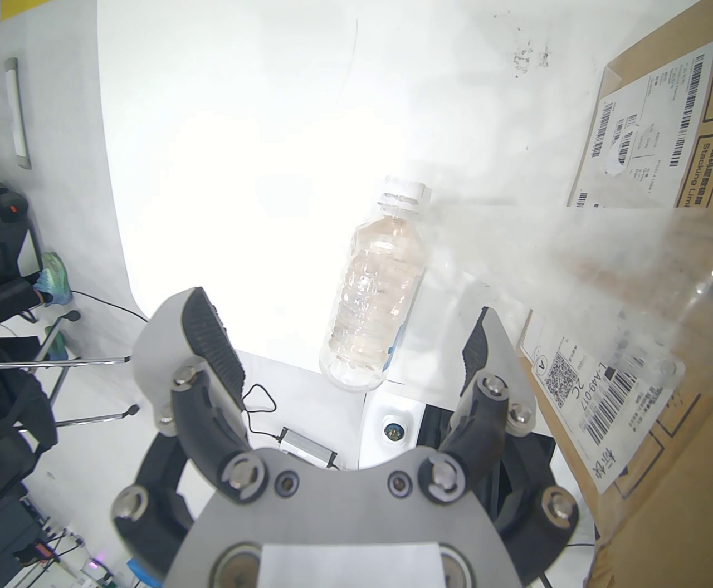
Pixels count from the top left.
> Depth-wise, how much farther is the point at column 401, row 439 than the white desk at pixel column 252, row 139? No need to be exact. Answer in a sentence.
From the viewpoint, the point at column 401, row 439 is farther than the white desk at pixel column 252, row 139 by approximately 395 millimeters.
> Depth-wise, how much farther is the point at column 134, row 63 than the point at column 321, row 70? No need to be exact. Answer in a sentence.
From the viewpoint, the point at column 134, row 63 is farther than the point at column 321, row 70 by approximately 34 millimeters.
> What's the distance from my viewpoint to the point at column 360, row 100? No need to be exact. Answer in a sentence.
Judging by eye, the point at column 360, row 100 is 207 millimeters from the camera.
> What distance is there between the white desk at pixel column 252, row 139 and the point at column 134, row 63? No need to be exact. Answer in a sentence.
distance from the white desk at pixel column 252, row 139 to the point at column 134, row 63 is roughly 153 millimeters
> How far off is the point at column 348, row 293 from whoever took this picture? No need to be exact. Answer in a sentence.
The range from the camera to the point at column 348, row 293 is 212 millimeters.
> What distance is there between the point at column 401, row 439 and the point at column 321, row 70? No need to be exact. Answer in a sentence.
Measured point to point, the point at column 401, row 439 and the point at column 321, row 70 are 697 millimeters apart.
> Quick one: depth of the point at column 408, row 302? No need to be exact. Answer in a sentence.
The point at column 408, row 302 lies at roughly 220 millimeters from the camera.
